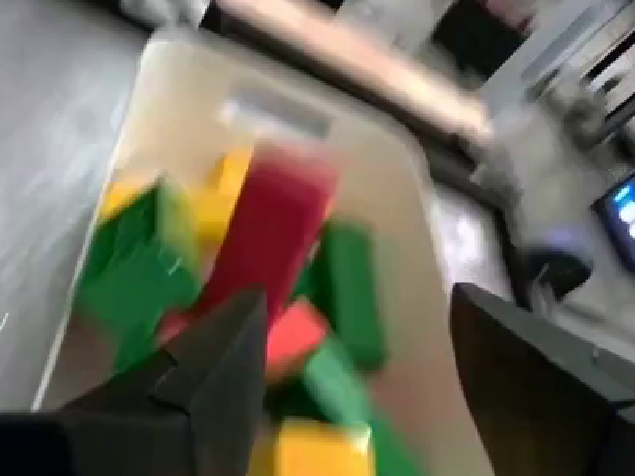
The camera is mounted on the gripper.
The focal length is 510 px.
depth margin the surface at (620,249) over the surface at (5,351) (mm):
2592
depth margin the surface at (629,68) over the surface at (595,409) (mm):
3397
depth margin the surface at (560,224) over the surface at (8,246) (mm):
2400
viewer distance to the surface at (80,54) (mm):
298
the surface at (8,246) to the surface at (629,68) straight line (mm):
4117
